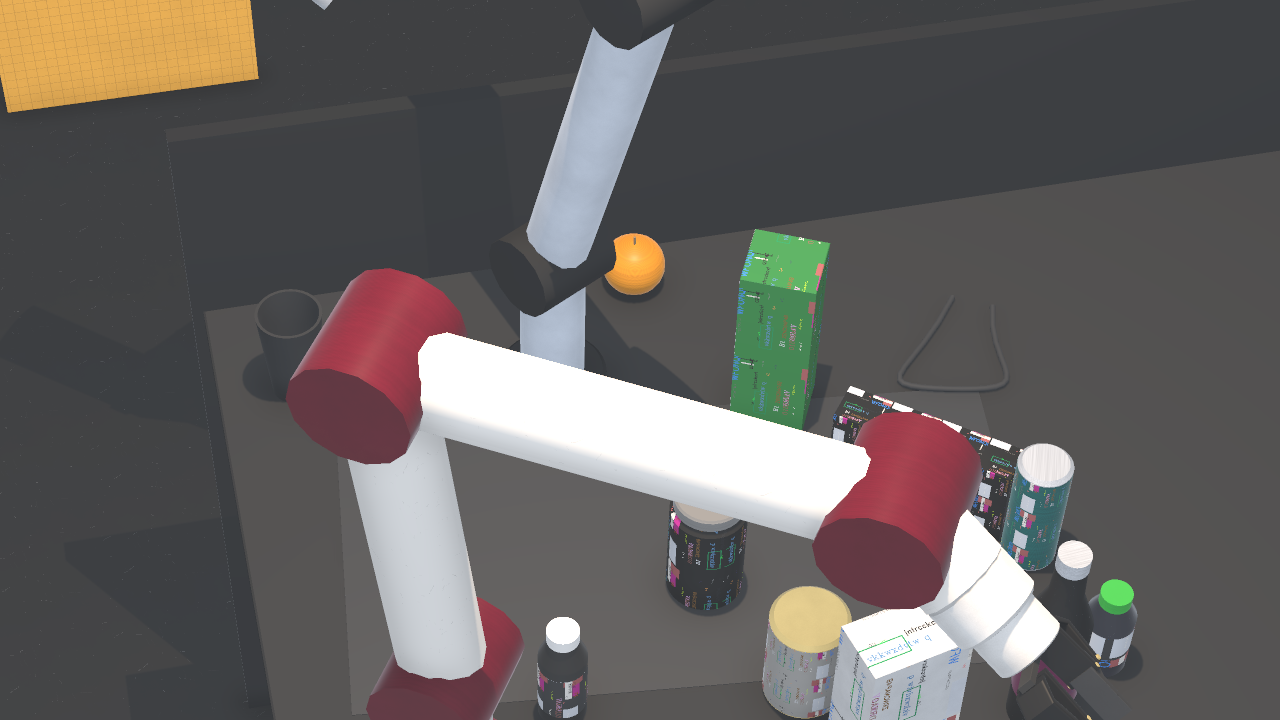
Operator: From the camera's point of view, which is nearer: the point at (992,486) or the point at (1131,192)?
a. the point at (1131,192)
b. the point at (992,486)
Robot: b
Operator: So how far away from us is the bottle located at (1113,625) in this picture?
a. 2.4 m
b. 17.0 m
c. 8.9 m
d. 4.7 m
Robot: a
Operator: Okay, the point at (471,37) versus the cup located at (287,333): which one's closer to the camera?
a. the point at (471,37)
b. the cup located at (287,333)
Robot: b
